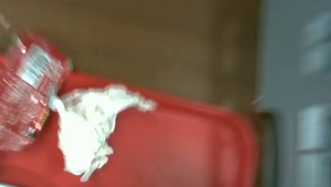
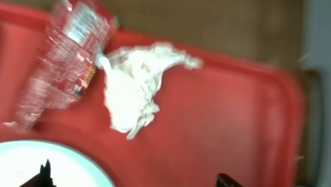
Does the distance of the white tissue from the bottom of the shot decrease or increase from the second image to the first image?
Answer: decrease
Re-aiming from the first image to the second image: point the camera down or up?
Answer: down
